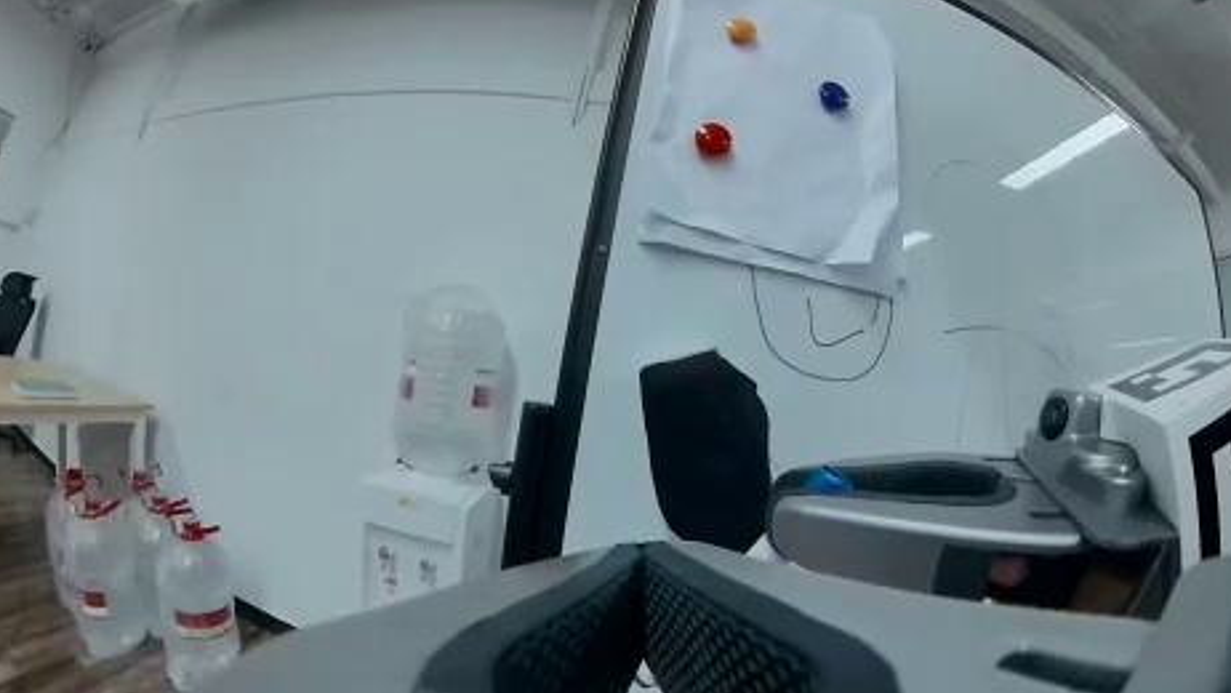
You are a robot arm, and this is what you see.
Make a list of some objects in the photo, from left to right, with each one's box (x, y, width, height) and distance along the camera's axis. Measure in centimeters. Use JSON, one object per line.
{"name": "clear water jug", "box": [394, 285, 112, 192], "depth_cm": 97.7}
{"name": "red round magnet", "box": [695, 123, 38, 37], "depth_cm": 28.9}

